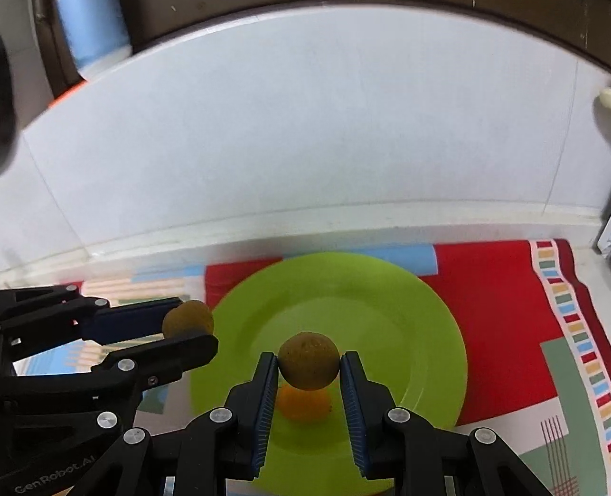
how far is it the lime green plate located at (399, 307) to the orange fruit located at (302, 404)
[centimetres] Answer: 11.9 centimeters
Compare the orange fruit located at (302, 404) with the lime green plate located at (399, 307): which one is closer to the camera? Answer: the orange fruit
If you measured from the camera, would the cloth located at (518, 316) or the spot at (427, 66) be closer? Answer: the spot at (427, 66)
Now determine: the spot at (308, 399) or the spot at (156, 211), which is farther from the camera? Answer: the spot at (156, 211)
Is it the spot at (470, 345) or the spot at (375, 245) that's closer to the camera? Answer: the spot at (470, 345)
the depth at the spot at (400, 155), in centimetres? Answer: 24.3 centimeters
depth from camera for the spot at (257, 287)
[centimetres] Answer: 27.2 centimeters
Please give distance of the spot at (427, 66) from the cloth located at (518, 316). [centimetres] Answer: 23.8 centimeters
